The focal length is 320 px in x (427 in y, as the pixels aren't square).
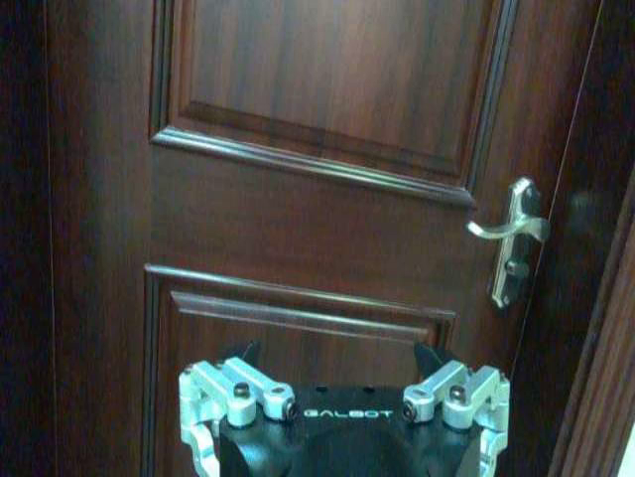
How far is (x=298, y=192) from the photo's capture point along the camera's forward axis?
41.6 cm

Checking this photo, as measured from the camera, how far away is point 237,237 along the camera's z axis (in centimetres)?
41.9

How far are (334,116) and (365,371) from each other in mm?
271

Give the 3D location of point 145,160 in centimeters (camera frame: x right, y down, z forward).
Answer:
(-21.2, -7.5, 39.1)

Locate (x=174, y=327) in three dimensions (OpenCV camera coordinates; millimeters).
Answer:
(-195, 84, 431)

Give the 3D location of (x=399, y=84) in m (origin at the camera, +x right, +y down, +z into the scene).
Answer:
(0.100, -0.149, 0.405)

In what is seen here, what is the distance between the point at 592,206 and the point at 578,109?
0.326 feet

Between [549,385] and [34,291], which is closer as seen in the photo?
[34,291]

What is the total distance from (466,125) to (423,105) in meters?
0.063

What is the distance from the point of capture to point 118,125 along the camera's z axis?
14.98 inches

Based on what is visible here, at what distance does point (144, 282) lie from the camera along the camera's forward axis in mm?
416

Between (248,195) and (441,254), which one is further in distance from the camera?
(441,254)

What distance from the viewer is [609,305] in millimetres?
369

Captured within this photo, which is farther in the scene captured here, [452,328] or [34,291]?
[452,328]

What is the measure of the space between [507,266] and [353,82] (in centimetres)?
28.4

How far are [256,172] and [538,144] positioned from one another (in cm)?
37.9

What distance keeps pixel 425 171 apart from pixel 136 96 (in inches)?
14.31

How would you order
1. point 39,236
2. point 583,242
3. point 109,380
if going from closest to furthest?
point 39,236
point 583,242
point 109,380

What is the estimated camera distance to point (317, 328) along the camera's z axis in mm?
452

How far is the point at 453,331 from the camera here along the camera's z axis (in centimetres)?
47.2

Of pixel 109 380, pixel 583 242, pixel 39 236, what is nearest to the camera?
pixel 39 236

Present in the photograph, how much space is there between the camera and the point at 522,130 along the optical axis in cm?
42.9

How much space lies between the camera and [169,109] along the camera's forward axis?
38.5 centimetres
